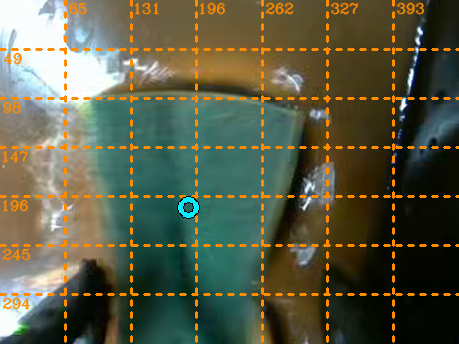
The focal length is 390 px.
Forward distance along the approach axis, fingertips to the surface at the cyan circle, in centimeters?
1.0 centimetres
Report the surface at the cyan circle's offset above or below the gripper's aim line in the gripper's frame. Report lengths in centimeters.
1.7 centimetres up
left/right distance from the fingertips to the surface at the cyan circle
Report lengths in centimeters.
0.5 centimetres left
